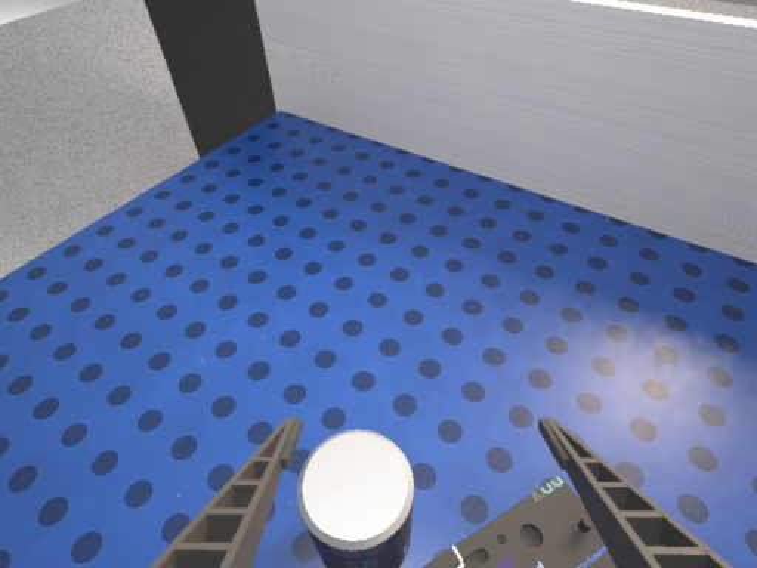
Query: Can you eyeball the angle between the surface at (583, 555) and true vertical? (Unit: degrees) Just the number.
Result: 90
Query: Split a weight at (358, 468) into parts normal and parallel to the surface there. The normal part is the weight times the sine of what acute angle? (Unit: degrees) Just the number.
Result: 90
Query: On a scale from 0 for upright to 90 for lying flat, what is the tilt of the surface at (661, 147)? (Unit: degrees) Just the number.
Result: 0
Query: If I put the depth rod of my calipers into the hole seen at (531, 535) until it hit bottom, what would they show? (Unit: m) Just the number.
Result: 0.006
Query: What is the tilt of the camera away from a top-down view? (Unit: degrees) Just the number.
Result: 43
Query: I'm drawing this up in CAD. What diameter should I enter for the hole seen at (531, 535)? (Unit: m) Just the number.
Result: 0.017
